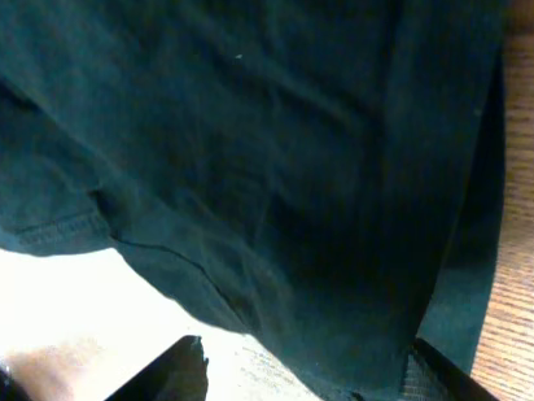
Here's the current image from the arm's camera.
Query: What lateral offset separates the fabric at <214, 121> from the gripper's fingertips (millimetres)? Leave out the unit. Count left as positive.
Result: 28
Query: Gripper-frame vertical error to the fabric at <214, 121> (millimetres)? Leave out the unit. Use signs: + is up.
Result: 39
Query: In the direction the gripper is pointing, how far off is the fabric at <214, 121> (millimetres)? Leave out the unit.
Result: 61
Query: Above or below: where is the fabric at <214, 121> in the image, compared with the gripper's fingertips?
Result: above
